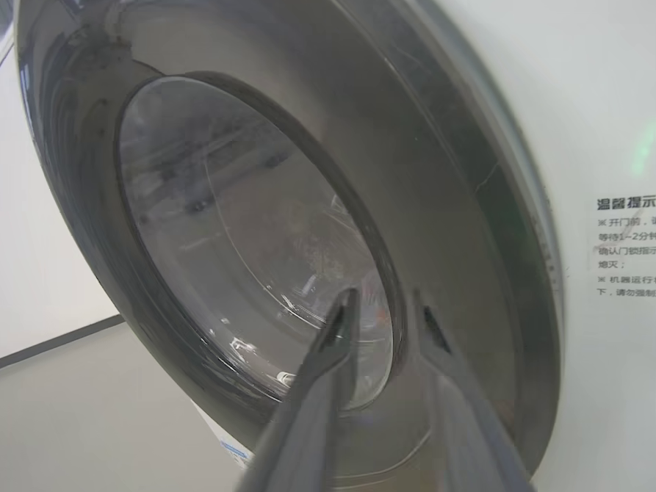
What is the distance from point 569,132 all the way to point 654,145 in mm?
28

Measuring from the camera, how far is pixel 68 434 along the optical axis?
103.6cm

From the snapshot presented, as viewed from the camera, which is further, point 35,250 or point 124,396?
point 35,250

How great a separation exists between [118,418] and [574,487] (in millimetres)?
1126

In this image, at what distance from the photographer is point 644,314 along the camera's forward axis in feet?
0.453

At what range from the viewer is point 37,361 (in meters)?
1.555

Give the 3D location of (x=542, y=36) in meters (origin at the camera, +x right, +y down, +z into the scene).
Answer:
(0.077, -0.076, 0.119)

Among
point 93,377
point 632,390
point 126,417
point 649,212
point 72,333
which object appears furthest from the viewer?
point 72,333

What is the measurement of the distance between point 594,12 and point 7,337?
202.1 centimetres

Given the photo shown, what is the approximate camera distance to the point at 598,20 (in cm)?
10.7

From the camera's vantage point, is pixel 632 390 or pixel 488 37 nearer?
pixel 488 37

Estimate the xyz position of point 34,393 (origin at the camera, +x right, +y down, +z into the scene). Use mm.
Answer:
(-986, 498, 1310)

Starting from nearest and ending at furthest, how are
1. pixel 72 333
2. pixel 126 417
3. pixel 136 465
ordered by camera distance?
pixel 136 465
pixel 126 417
pixel 72 333

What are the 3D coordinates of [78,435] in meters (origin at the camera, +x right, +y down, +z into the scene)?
(-0.653, 0.499, 1.014)

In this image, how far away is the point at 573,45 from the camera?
0.114 metres

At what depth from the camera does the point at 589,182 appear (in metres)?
0.130

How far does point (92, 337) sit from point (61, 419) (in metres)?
0.547

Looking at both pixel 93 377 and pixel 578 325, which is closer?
pixel 578 325

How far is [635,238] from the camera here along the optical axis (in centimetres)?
12.8

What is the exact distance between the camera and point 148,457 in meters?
0.842

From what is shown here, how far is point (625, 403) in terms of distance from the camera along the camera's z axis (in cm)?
16.0

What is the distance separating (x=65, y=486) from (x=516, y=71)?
3.754 feet

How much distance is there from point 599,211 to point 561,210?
0.014m
